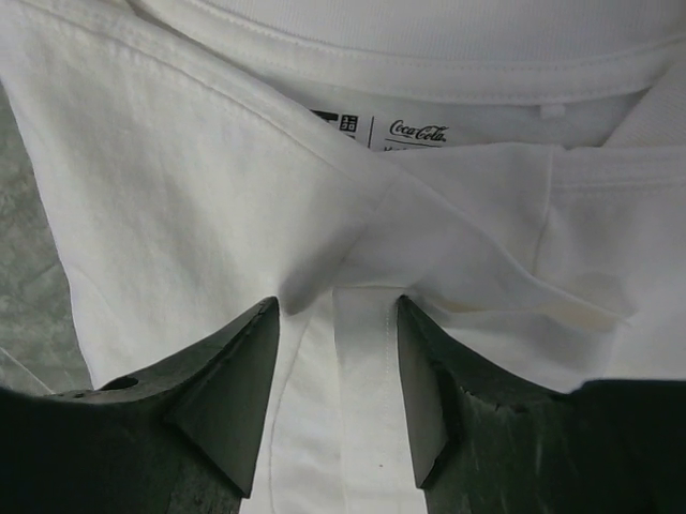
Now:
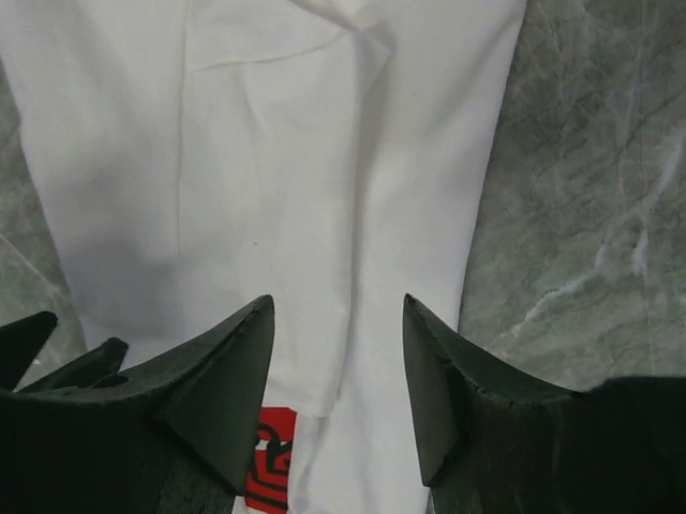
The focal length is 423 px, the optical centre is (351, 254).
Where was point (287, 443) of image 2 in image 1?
out of view
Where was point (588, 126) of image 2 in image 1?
out of view
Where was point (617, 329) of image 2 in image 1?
out of view
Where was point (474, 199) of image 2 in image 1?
hidden
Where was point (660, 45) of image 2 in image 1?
out of view
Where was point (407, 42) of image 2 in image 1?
[655, 310]
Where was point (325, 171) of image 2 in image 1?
hidden
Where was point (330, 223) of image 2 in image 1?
hidden
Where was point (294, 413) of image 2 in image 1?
out of view
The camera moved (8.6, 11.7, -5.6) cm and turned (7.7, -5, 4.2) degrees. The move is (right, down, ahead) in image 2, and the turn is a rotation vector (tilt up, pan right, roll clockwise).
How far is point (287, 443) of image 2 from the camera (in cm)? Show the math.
Same point in image 1: out of view, so can't triangulate
Depth ≈ 29.9 cm
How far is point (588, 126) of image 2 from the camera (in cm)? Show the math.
Same point in image 1: out of view, so can't triangulate
Depth ≈ 17.2 cm
